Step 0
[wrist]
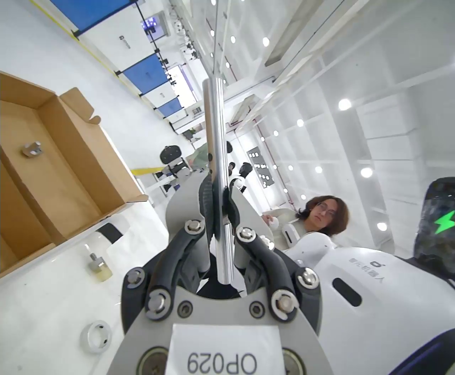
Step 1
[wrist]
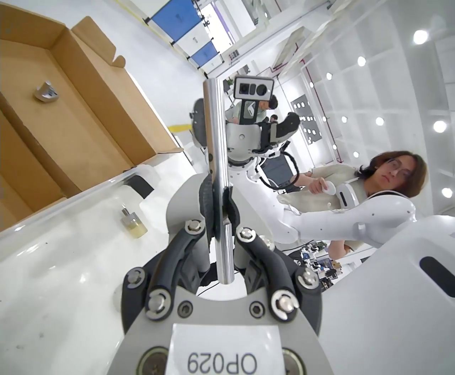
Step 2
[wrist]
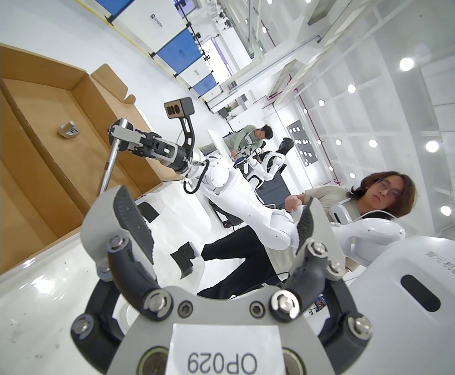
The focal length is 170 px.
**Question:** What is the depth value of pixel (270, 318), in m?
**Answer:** 0.06 metres

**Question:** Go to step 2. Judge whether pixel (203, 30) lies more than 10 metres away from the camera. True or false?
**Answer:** false

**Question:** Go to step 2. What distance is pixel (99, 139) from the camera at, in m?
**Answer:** 0.40 metres

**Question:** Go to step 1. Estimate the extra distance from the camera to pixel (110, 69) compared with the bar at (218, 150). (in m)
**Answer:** 0.33 metres

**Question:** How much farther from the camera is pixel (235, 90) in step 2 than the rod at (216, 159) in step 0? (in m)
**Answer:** 4.98 metres

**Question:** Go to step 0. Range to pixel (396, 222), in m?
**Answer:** 3.80 metres

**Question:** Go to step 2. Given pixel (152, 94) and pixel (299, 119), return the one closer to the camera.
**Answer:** pixel (152, 94)

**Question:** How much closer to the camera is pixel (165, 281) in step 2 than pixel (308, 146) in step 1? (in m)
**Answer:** 5.99 metres

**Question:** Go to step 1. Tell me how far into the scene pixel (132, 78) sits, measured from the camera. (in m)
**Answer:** 0.55 metres

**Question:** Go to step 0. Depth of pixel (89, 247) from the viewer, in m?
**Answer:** 0.35 metres

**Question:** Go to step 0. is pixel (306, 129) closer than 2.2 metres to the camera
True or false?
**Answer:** false

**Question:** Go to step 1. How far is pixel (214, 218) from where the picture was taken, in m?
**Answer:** 0.13 metres

